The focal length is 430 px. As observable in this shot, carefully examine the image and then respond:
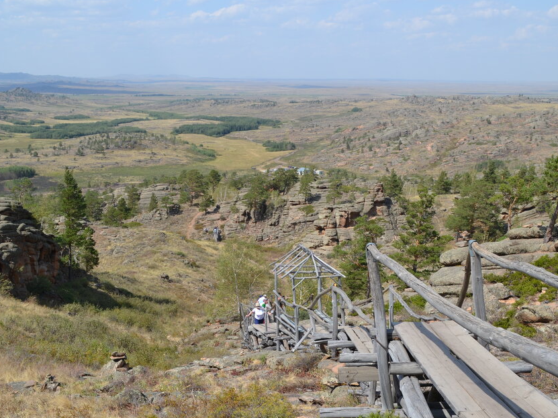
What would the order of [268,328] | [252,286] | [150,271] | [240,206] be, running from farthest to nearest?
1. [240,206]
2. [150,271]
3. [252,286]
4. [268,328]

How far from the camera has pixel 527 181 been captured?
44622mm

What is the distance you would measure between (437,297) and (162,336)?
875 inches

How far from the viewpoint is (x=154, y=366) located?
667 inches

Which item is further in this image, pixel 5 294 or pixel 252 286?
pixel 252 286

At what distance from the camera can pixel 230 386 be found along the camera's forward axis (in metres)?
10.3

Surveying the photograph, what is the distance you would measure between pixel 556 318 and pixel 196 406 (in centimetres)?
1168

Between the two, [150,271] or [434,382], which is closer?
[434,382]

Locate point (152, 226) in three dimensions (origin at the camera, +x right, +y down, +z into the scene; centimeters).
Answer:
(-2114, 301, 7169)

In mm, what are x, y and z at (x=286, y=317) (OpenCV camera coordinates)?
(311, 4772, 18822)

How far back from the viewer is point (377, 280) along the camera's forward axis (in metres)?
6.23

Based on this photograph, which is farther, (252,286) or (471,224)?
(471,224)

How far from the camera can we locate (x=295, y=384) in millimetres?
10243

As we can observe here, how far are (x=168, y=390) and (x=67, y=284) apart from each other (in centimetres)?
2154

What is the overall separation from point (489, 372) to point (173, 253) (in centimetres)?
4328

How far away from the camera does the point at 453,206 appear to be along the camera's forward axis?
58216 mm

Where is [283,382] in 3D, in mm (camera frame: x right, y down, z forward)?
(109, 4295, 10474)

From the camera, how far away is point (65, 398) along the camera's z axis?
9.98 m

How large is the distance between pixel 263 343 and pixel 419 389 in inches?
581

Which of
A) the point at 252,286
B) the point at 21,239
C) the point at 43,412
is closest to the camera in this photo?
the point at 43,412

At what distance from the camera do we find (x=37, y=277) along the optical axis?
85.1 ft

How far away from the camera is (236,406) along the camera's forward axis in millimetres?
7843

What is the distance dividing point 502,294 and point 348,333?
10496 mm
